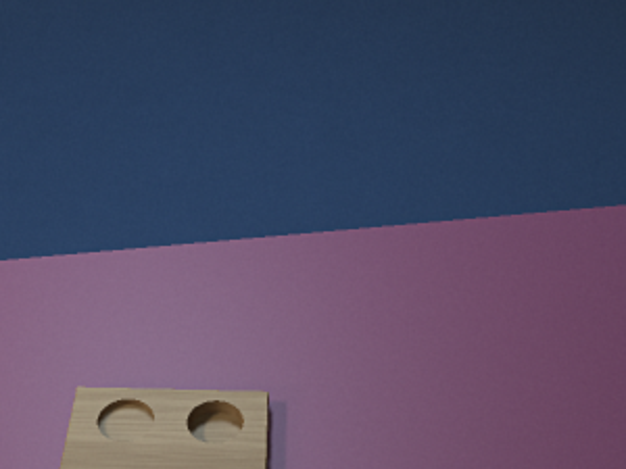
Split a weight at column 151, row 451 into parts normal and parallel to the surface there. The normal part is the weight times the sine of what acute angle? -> Approx. 90 degrees.
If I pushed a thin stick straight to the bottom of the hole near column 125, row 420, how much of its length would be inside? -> Approx. 0.4 centimeters.
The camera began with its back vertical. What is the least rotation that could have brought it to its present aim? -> Approx. 39 degrees.
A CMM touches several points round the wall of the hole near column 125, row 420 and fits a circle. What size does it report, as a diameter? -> Approx. 2.5 centimeters.
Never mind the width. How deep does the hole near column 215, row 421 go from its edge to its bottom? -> Approx. 0.8 centimeters.
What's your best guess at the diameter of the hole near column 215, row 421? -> Approx. 2.5 centimeters.
